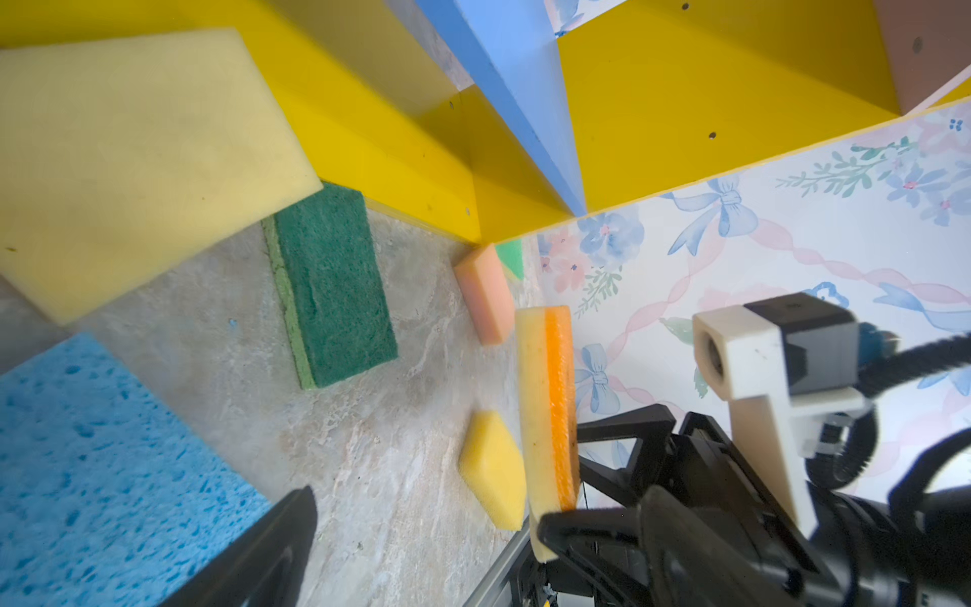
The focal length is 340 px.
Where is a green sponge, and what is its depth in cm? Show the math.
Pixel: (318, 234)
Endpoints: (280, 295), (378, 272)
Apparent span = sqrt((378 - 280)^2 + (295 - 272)^2) = 101 px
Physical span ≈ 6.6 cm
Distance from the camera = focal length * physical span / apparent span = 340 * 6.6 / 101 = 22.2 cm
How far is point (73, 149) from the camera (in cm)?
11.4
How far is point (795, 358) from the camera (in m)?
0.129
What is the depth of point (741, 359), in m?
0.134
